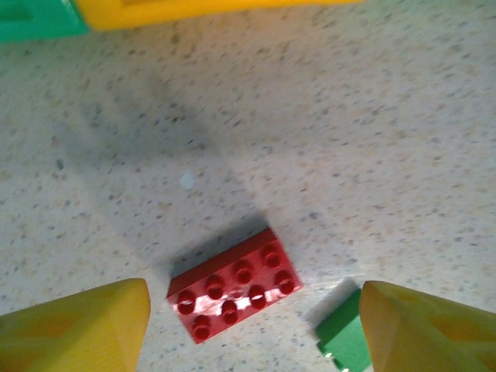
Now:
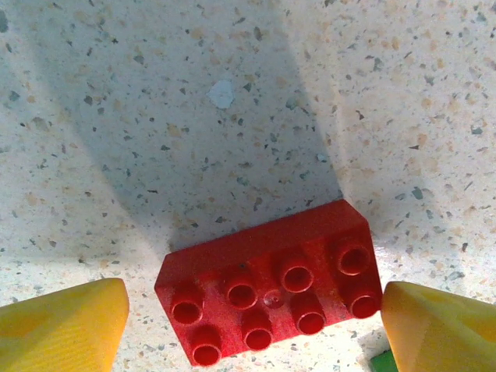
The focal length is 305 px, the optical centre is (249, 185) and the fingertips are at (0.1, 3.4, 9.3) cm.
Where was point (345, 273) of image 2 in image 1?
[270, 269]
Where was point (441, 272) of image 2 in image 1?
[343, 261]
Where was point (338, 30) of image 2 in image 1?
[244, 137]
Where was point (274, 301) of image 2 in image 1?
[236, 294]
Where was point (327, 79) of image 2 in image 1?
[244, 163]
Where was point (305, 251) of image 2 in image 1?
[249, 260]
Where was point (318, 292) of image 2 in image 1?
[260, 283]
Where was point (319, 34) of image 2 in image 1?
[234, 141]
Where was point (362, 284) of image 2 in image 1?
[283, 274]
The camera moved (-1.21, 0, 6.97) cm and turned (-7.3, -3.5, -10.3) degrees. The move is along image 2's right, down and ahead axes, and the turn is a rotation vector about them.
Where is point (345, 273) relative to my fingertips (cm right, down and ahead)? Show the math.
In image 1: (270, 269)
Lens distortion: small
Without the rotation = (270, 269) rotated by (7.3, 3.5, 10.3) degrees = (276, 233)
Shift in x = 276 - 345 = -69 px
Pixels from centre = 276 - 249 = 27 px
Depth = (focal length * move right - pixels from centre * move ahead) / shift = (305 * (-1.21) - 27 * 6.97) / (-69) = (-369.05 - 188.19) / (-69) = -557.24 / (-69) = 8.1 cm
Right of the camera = (x - centre x) * depth / focal length = (345 - 249) * 8.1 / 305 = 2.5 cm
Down from the camera = (y - centre y) * depth / focal length = (273 - 185) * 8.1 / 305 = 2.3 cm
Offset = (right, down, depth) - fingertips = (2.5, 2.3, 8.1) - (0.1, 3.4, 9.3) = (2.4, -1.1, -1.2) cm
If I closed now, would that point be between the fingertips? maybe
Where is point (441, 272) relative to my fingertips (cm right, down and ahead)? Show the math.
In image 1: (343, 261)
Lens distortion: small
Without the rotation = (343, 261) rotated by (7.3, 3.5, 10.3) degrees = (349, 239)
Shift in x = 349 - 441 = -92 px
Pixels from centre = 349 - 249 = 100 px
Depth = (focal length * move right - pixels from centre * move ahead) / shift = (305 * (-1.21) - 100 * 6.97) / (-92) = (-369.05 - 697) / (-92) = -1066.05 / (-92) = 11.6 cm
Right of the camera = (x - centre x) * depth / focal length = (441 - 249) * 11.6 / 305 = 7.3 cm
Down from the camera = (y - centre y) * depth / focal length = (272 - 185) * 11.6 / 305 = 3.3 cm
Offset = (right, down, depth) - fingertips = (7.3, 3.3, 11.6) - (0.1, 3.4, 9.3) = (7.2, -0.1, 2.3) cm
If I closed now, would that point be between the fingertips? no
